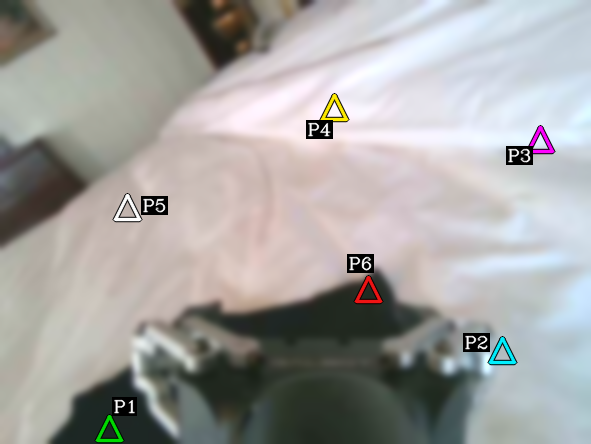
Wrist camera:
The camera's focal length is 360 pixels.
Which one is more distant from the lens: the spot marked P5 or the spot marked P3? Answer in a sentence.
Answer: The spot marked P5 is the more distant one.
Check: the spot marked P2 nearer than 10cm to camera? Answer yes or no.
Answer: no
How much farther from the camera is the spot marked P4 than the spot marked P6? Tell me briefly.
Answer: 24.1cm farther.
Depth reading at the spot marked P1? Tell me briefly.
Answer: Close to 34.8cm.
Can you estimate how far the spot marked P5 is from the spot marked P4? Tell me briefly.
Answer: Just about 58.9cm.
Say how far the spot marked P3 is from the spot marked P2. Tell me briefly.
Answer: Looks like 20.2cm.
